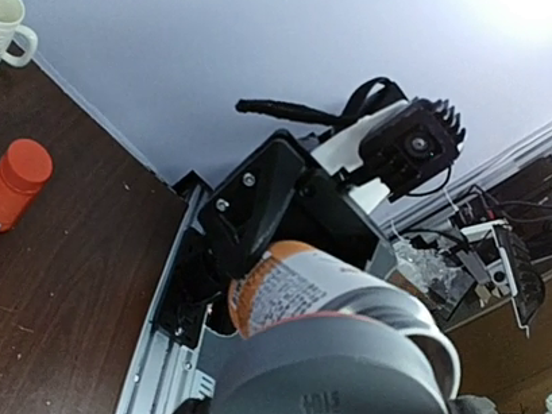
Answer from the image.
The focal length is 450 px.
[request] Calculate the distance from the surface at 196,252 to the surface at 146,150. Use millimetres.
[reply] That's roughly 242 millimetres.
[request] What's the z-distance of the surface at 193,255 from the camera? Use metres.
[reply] 0.639 metres, roughly.
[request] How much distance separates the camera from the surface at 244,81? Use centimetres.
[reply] 67.9 centimetres or so.
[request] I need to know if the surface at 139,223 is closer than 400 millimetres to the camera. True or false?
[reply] False
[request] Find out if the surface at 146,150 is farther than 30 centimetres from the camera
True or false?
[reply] True
